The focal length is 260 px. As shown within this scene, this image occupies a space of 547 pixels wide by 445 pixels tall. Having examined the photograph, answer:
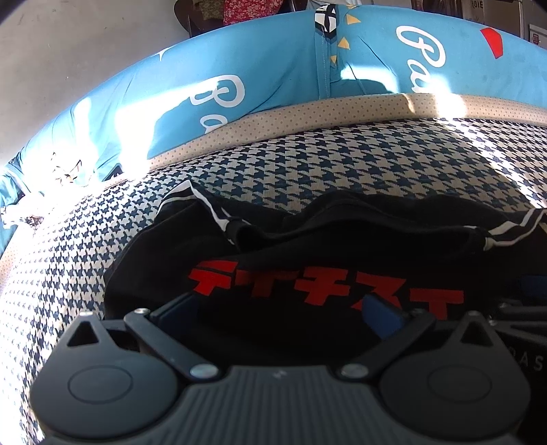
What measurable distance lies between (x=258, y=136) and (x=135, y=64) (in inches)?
10.28

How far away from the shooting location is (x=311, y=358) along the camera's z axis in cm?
15.0

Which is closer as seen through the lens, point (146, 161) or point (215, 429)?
point (215, 429)

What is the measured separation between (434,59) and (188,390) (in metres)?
0.443

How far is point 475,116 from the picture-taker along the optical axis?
274mm

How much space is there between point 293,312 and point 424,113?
0.321m

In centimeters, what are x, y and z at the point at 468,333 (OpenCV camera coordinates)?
(7.1, 3.6, 7.1)

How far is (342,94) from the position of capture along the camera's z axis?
12.19 inches

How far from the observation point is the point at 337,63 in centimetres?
28.4

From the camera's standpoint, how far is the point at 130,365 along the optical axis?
56 millimetres

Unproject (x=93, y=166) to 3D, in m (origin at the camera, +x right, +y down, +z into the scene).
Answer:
(-0.333, -0.124, 0.355)

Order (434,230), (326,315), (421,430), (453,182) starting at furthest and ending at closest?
(453,182), (326,315), (434,230), (421,430)

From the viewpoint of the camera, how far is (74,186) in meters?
0.371

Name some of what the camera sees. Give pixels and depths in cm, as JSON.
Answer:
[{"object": "black garment", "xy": [342, 246], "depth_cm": 17.4}, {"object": "houndstooth cover", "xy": [342, 164], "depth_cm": 25.9}]

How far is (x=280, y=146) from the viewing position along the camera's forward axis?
1.012ft

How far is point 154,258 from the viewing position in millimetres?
186

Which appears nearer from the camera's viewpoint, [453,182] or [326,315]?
[326,315]

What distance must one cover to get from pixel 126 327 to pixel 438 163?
0.300 meters
